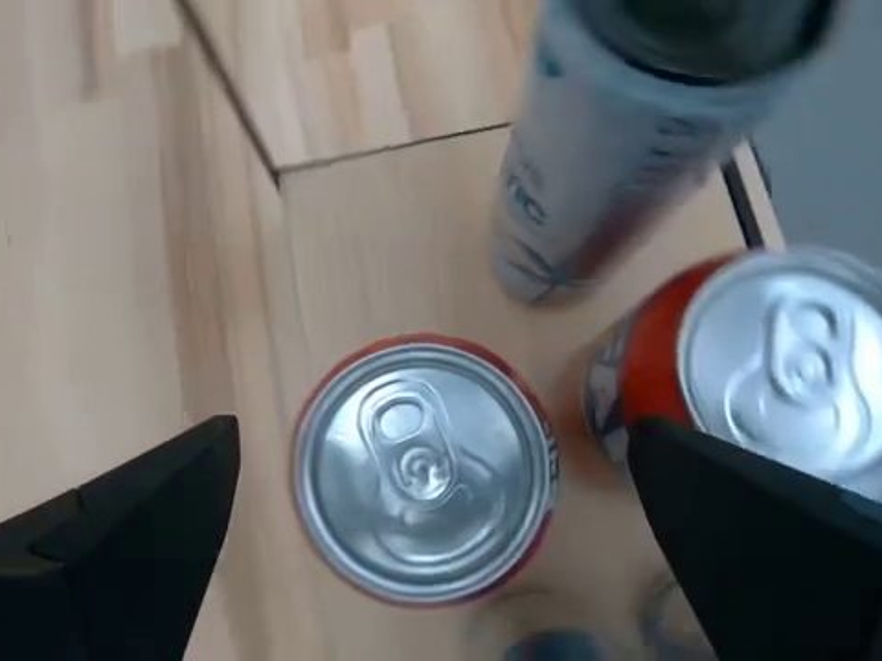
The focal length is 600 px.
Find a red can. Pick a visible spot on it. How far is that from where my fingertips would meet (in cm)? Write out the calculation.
Where the fingertips would meet: pixel (443, 434), depth ≈ 10.9 cm
Red can: pixel (425, 467), depth ≈ 12.7 cm
Ahead = object depth - fingertip depth = 12.7 - 10.9 = 1.8 cm
Right of the fingertips ≈ -0.2 cm
Down from the fingertips ≈ 1.0 cm
Straight-line distance = √(ahead² + right² + down²) = √(1.8² + (-0.2)² + 1.0²) = 2.1 cm
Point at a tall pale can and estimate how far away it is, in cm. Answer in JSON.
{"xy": [610, 166], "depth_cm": 13.4}
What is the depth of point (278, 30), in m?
0.35
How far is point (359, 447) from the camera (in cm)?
12.9
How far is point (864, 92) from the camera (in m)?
1.20
